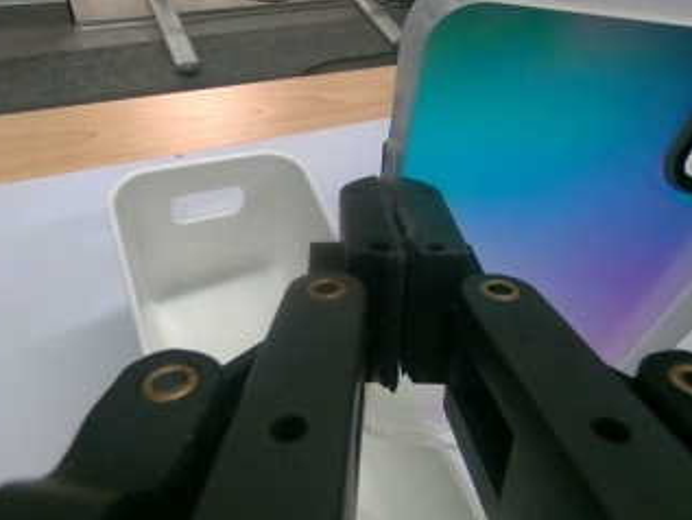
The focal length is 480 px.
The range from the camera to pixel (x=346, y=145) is 40.7 cm.
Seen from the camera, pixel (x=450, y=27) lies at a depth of 9.6 cm.
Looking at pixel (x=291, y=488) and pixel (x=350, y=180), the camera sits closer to pixel (x=291, y=488).
